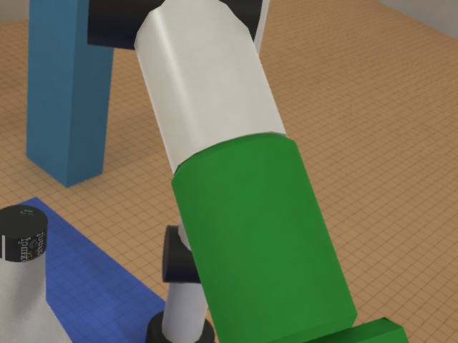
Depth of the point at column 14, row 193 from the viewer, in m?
Depth: 1.95 m.

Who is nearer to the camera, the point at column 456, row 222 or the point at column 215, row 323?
It looks like the point at column 215, row 323 is nearer.

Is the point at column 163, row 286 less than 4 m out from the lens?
Yes

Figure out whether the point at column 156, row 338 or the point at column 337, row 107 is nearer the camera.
It looks like the point at column 156, row 338 is nearer.

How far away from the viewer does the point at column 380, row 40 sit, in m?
3.46 m or so.

